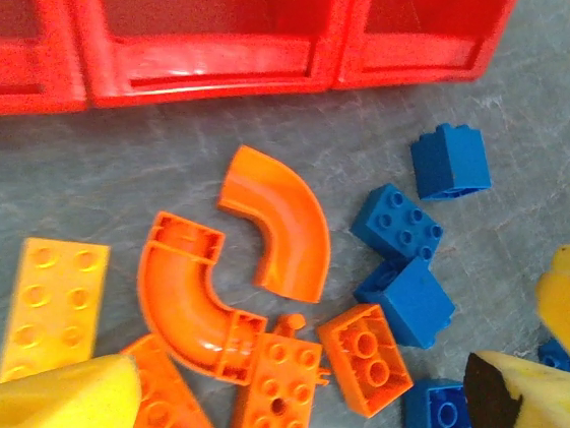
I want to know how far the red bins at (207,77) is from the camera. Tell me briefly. Looks like 19 centimetres.
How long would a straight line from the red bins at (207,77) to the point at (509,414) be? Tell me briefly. 17 centimetres
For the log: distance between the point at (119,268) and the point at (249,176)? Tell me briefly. About 8 centimetres apart.
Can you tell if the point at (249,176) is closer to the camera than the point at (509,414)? No
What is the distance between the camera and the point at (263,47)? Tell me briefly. Somewhere near 19 centimetres.
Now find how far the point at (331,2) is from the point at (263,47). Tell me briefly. Roughly 4 centimetres.
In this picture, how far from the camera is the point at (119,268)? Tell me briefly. It's 19 centimetres away.
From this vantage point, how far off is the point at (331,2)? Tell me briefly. 19 centimetres or so.
